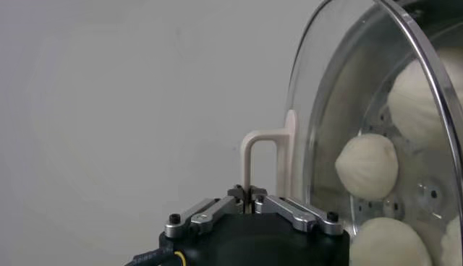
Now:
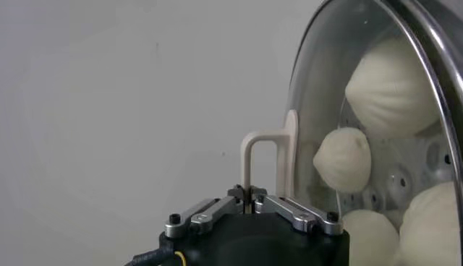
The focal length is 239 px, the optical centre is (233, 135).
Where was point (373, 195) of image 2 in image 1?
[395, 203]
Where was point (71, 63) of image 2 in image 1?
[88, 41]
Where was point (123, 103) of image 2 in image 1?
[137, 87]
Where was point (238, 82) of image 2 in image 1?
[256, 77]
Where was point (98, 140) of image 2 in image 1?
[107, 122]
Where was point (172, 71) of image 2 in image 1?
[191, 59]
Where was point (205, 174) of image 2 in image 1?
[212, 167]
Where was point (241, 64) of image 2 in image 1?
[262, 60]
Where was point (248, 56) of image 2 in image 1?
[269, 52]
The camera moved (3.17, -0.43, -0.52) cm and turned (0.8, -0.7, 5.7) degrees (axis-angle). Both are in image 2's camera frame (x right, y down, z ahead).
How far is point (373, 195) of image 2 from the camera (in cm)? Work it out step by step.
In image 1: (395, 203)
Lens distortion: small
With the camera's turn undone = (395, 203) rotated by (-0.8, 0.7, -5.7) degrees = (406, 190)
Disparity in x = 406 - 373 = 33 px
Pixels from centre = 406 - 233 = 173 px
Depth = (focal length × move right - pixels from centre × move ahead) / disparity = (239 × 3.17 - 173 × (-0.52)) / 33 = (757.63 - (-89.96)) / 33 = 847.59 / 33 = 25.7 cm
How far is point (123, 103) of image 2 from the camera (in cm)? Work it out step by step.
In image 1: (137, 87)
Lens distortion: small
With the camera's turn undone = (137, 87) rotated by (-0.8, 0.7, -5.7) degrees = (137, 100)
Disparity in x = 137 - 123 = 14 px
Pixels from centre = 137 - 233 = -96 px
Depth = (focal length × move right - pixels from centre × move ahead) / disparity = (239 × 3.17 - (-96) × (-0.52)) / 14 = (757.63 - 49.92) / 14 = 707.71 / 14 = 50.6 cm
